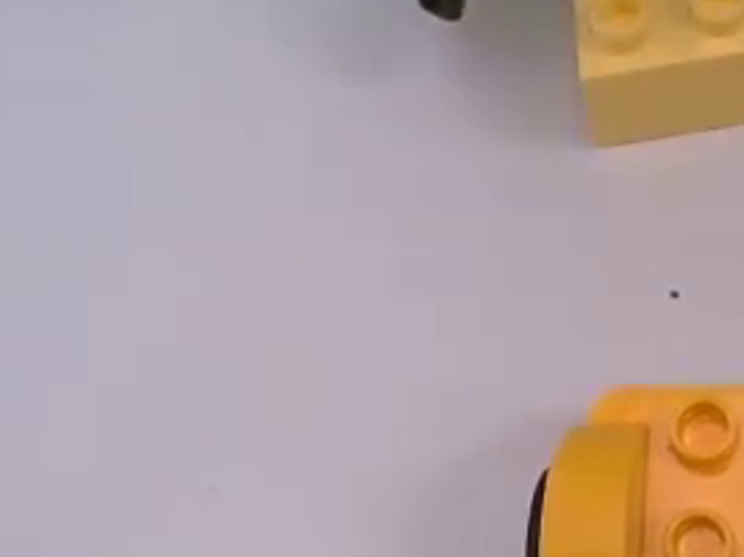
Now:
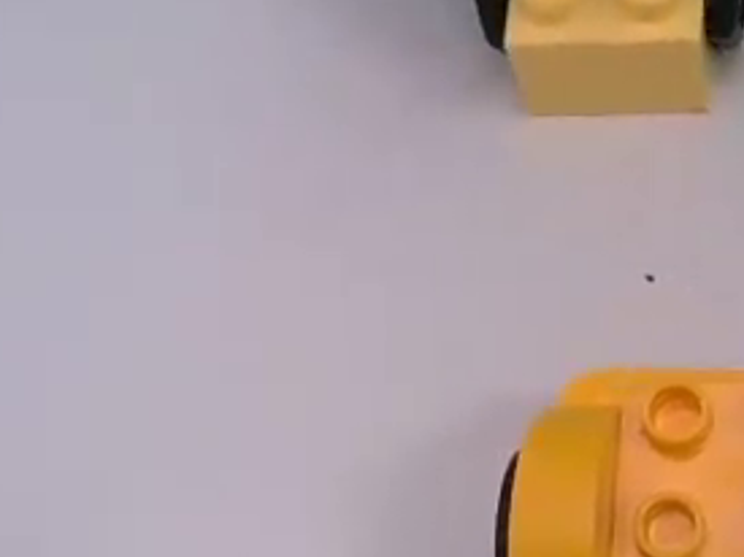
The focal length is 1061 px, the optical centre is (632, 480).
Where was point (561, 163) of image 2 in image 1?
[584, 182]
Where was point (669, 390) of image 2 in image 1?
[696, 406]
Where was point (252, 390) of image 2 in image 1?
[284, 411]
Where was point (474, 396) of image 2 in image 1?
[502, 413]
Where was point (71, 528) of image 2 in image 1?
[108, 549]
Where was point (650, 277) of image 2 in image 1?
[676, 292]
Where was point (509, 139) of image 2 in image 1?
[533, 159]
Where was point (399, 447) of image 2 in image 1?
[428, 465]
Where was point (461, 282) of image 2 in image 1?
[487, 301]
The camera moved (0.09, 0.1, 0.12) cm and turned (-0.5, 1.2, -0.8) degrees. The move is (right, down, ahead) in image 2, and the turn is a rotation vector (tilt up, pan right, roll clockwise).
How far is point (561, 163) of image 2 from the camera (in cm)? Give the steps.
In image 1: (584, 182)
Lens distortion: small
Corrected for the turn = (584, 182) rotated by (0.5, -1.2, 0.8) degrees = (566, 171)
Parallax in y = 171 − 163 = 8 px, too small to triangulate
Depth ≈ 18.7 cm
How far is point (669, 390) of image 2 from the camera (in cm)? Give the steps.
In image 1: (696, 406)
Lens distortion: small
Corrected for the turn = (696, 406) rotated by (0.5, -1.2, 0.8) degrees = (675, 398)
Parallax in y = 398 − 390 = 8 px, too small to triangulate
Depth ≈ 14.5 cm
